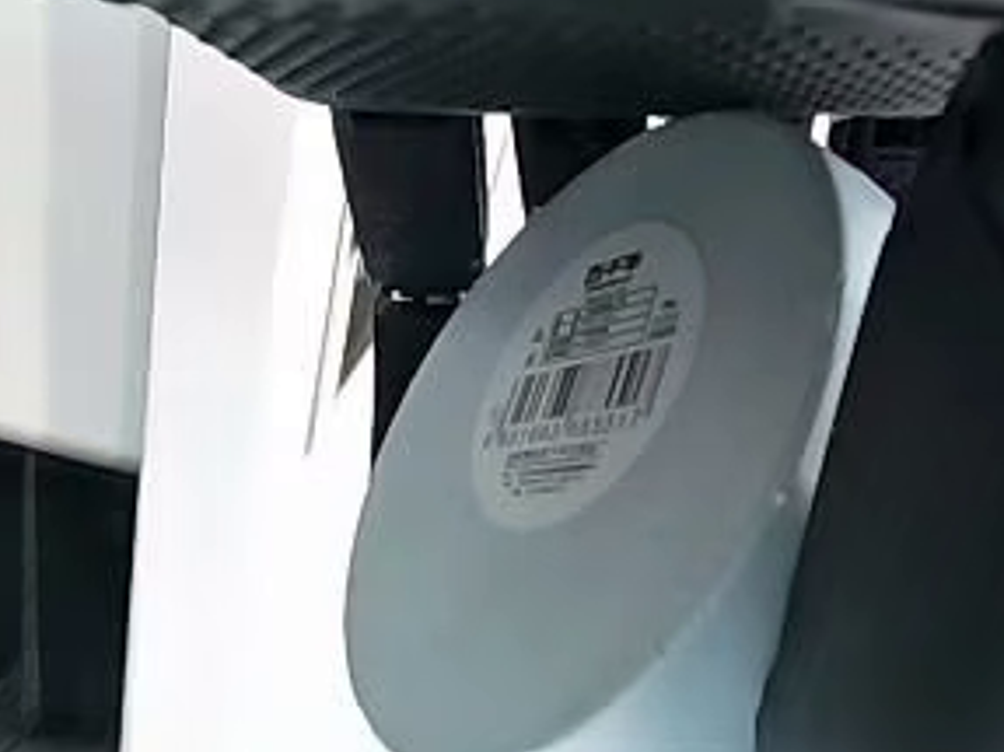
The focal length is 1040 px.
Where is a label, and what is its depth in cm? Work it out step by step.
Location: (589, 379)
Edge pixels: (514, 527), (664, 226)
Apparent size = sqrt((664 - 514)**2 + (527 - 226)**2) = 336 px
Physical size ~ 3.1 cm
Depth = focal length * physical size / apparent size = 1040 * 3.1 / 336 = 9.6 cm
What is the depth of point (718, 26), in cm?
7.9
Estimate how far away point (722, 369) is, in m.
0.083
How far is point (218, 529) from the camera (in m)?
0.411
